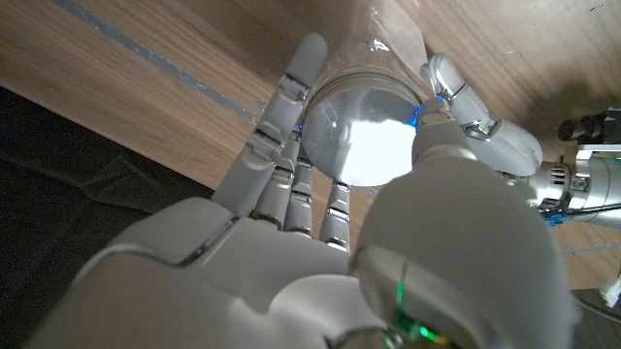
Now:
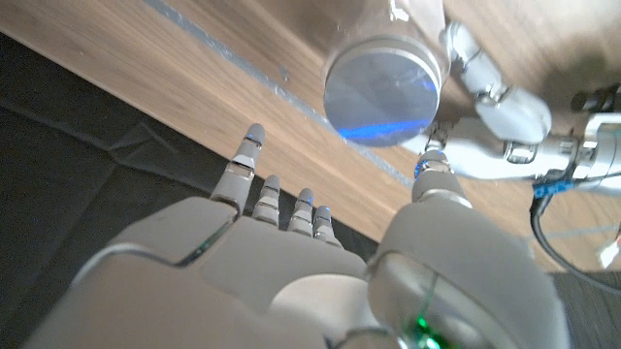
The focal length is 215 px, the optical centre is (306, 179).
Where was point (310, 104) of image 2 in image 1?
hidden
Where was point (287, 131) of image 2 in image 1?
hidden
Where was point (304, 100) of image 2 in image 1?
hidden
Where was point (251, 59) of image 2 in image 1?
[227, 92]
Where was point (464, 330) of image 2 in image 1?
moved
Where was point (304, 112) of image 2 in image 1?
hidden
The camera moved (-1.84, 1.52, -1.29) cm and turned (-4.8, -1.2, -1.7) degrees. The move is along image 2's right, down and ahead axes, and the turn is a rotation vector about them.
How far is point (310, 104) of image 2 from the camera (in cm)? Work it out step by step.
Same point in image 1: hidden, so can't triangulate
Estimated depth ≈ 28.7 cm
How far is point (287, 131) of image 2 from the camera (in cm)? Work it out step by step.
Same point in image 1: hidden, so can't triangulate
Estimated depth ≈ 32.5 cm
